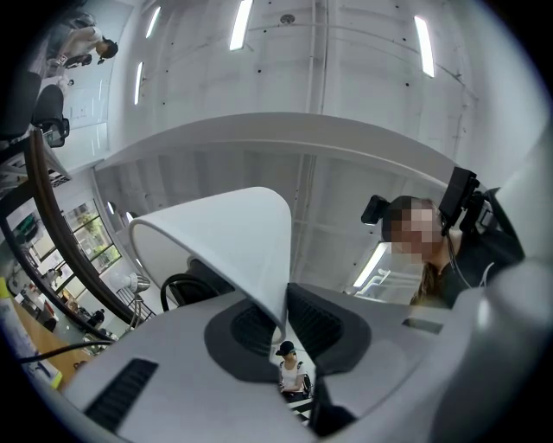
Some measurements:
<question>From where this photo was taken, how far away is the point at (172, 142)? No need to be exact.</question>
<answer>1.13 m from the camera.</answer>
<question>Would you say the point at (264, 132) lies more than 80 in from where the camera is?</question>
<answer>No</answer>
